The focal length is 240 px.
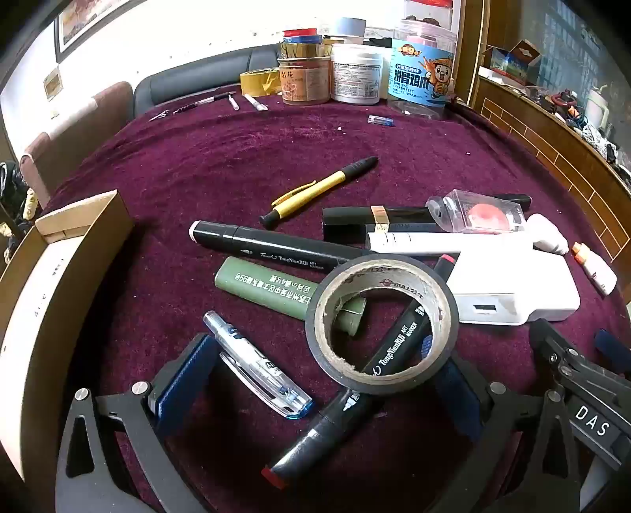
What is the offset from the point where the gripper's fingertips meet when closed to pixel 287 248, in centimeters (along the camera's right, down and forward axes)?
(-1.6, -4.5, 0.1)

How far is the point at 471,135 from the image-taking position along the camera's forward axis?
270 millimetres

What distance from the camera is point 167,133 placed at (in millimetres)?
293

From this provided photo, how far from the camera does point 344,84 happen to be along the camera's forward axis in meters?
0.300

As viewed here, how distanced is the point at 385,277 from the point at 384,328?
3.0cm

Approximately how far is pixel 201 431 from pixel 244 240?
0.107 metres

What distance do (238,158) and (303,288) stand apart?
0.172 m

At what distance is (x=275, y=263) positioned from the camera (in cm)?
14.0

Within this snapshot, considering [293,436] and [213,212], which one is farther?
[213,212]

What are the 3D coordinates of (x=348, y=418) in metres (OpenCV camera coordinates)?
(0.012, 0.059, 0.080)

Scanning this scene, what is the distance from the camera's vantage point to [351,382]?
0.072 metres

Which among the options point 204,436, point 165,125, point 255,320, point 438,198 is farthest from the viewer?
point 165,125

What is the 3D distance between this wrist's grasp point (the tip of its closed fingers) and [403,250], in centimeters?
6.6

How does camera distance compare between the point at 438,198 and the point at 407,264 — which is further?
the point at 438,198

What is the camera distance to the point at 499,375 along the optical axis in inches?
3.73

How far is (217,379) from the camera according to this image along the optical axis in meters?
0.101

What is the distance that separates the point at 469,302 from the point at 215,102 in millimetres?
526

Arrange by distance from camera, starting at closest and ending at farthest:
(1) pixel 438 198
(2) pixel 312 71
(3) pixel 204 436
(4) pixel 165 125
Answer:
(3) pixel 204 436, (1) pixel 438 198, (2) pixel 312 71, (4) pixel 165 125

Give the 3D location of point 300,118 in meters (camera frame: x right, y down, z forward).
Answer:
(-0.022, -0.197, 0.279)

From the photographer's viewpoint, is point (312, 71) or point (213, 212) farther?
point (312, 71)

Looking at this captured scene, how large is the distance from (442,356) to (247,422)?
8.6 cm

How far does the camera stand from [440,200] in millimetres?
148

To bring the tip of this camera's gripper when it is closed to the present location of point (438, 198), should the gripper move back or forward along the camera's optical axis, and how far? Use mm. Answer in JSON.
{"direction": "forward", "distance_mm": 20}

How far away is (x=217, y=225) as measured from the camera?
142 millimetres

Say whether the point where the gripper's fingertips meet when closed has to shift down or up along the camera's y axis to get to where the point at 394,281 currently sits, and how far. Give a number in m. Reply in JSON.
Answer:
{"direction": "up", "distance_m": 0.028}

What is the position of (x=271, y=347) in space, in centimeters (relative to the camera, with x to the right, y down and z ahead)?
(-2.2, 3.9, 11.1)

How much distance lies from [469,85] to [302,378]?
1609mm
